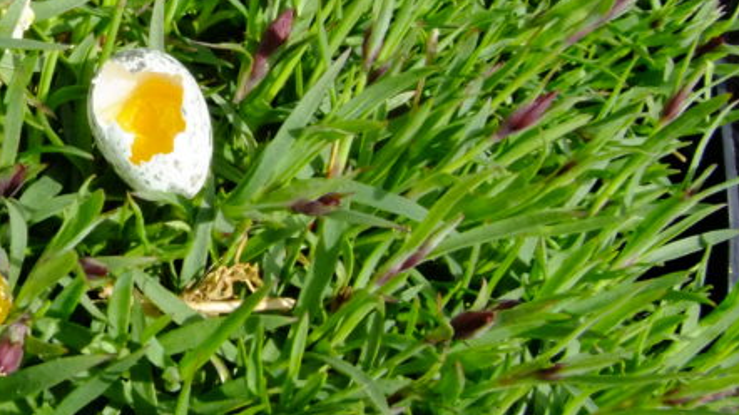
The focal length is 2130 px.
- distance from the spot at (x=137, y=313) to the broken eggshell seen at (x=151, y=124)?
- 0.027 m
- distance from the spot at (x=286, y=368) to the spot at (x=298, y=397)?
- 0.005 m
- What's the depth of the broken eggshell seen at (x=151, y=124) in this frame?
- 0.293 m
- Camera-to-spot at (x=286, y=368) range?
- 0.301 m
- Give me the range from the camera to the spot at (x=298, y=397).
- 0.297 m
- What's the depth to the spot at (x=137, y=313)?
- 0.296 m
